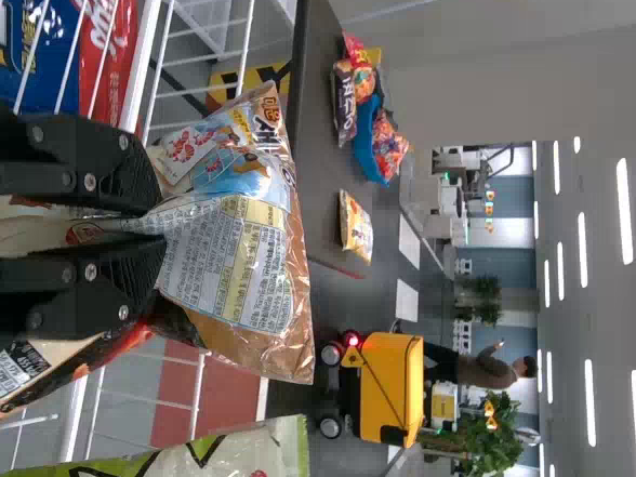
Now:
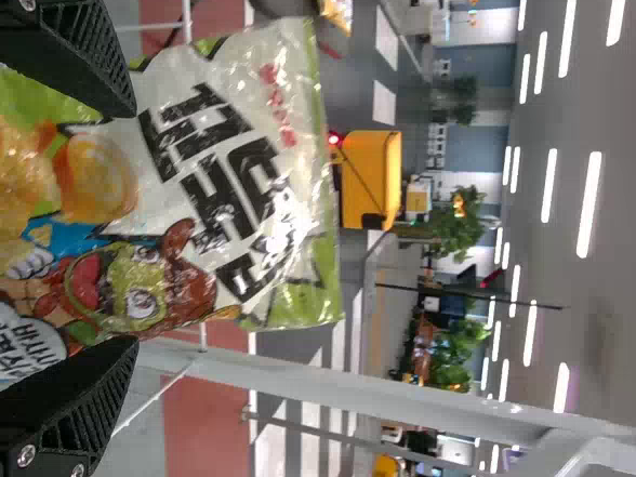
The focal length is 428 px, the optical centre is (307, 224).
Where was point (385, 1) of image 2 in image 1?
[408, 210]
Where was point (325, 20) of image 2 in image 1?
[347, 252]
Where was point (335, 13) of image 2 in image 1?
[357, 246]
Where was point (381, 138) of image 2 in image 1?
[402, 344]
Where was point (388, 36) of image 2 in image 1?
[411, 239]
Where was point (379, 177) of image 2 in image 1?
[400, 386]
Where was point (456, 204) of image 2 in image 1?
[488, 413]
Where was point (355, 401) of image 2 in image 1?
out of view
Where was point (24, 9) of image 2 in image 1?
on the gripper
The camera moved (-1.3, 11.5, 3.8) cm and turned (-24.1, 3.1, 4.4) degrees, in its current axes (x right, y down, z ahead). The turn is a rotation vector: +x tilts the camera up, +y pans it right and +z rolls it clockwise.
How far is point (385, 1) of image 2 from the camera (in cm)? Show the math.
Match in image 1: (408, 210)
Lens distortion: small
With the camera's turn undone = (408, 210) rotated by (24.1, -3.1, -4.4) degrees = (385, 9)
Parallax in y = 9 - 1 = 8 px, too small to triangulate
Estimated depth ~ 562.3 cm
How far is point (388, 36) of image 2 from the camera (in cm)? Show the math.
Match in image 1: (411, 239)
Lens distortion: small
With the camera's turn undone = (411, 239) rotated by (24.1, -3.1, -4.4) degrees = (388, 43)
Parallax in y = 43 - 36 = 7 px, too small to triangulate
Estimated depth ~ 619.4 cm
